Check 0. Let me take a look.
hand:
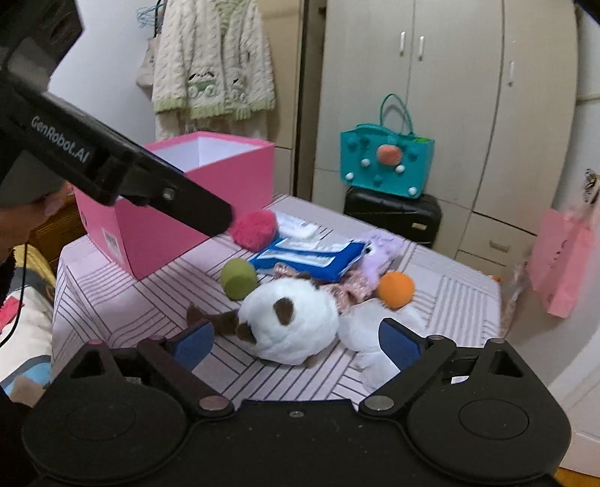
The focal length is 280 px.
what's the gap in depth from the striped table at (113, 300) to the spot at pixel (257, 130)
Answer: 95.6 cm.
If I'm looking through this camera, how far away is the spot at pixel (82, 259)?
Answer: 32.0 cm.
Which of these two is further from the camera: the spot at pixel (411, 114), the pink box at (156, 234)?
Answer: The spot at pixel (411, 114).
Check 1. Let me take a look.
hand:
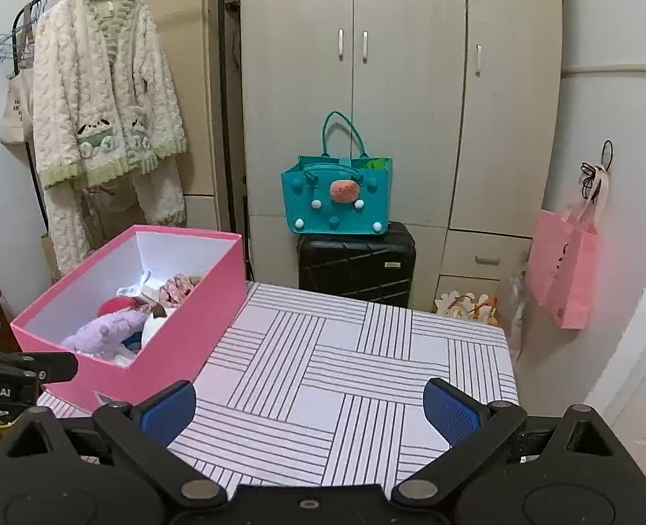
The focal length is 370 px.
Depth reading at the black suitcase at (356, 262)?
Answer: 104.9 cm.
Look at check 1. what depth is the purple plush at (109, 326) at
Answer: 33.9 cm.
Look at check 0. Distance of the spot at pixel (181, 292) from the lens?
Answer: 29.2 cm.
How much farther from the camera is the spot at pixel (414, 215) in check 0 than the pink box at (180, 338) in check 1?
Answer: 48.9 cm.
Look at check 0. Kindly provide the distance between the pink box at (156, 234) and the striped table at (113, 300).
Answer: 9.3 cm.
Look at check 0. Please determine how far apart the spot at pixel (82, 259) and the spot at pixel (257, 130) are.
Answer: 110.0 cm.
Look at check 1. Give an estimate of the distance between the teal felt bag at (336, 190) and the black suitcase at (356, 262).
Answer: 21.8 cm.
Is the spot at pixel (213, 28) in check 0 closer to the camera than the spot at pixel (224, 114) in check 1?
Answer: Yep.
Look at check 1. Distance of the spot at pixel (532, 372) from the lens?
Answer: 105.2 cm.
